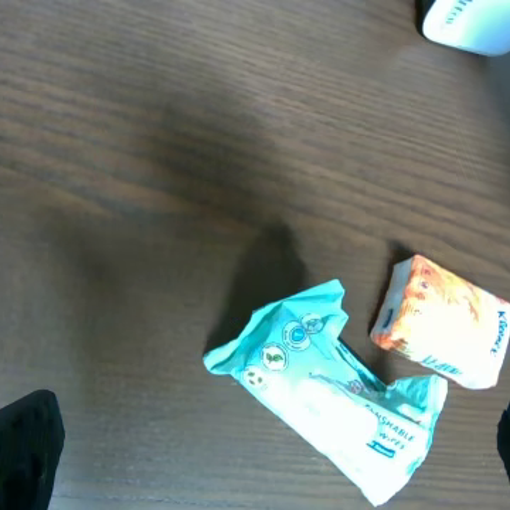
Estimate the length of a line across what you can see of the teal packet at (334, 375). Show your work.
Real size ≈ 10.6 cm
Opposite edges: (255, 311), (427, 451)
Size in pixels = √((427 − 255)² + (451 − 311)²) = 222 px
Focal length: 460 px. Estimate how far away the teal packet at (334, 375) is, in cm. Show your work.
Distance = focal length × real size / size in pixels = 460 × 10.6 / 222 = 22.0 cm
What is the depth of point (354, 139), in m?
0.31
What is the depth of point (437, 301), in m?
0.25
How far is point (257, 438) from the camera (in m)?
0.24
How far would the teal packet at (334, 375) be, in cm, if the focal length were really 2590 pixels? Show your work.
Distance = focal length × real size / size in pixels = 2590 × 10.6 / 222 = 123.7 cm
